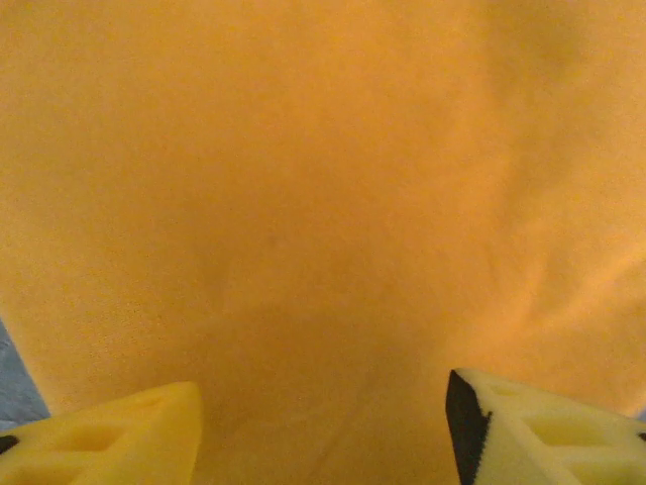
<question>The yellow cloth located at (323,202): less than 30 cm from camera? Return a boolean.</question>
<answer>True</answer>
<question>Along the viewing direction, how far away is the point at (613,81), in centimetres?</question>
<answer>Estimated at 10.6 cm.</answer>
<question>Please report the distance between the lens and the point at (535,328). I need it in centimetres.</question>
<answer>Around 11.5 cm.</answer>
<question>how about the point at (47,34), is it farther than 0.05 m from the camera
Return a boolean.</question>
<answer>True</answer>
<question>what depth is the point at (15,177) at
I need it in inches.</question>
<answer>4.0 in from the camera.</answer>
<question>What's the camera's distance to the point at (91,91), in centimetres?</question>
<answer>I'd estimate 10.2 cm.</answer>
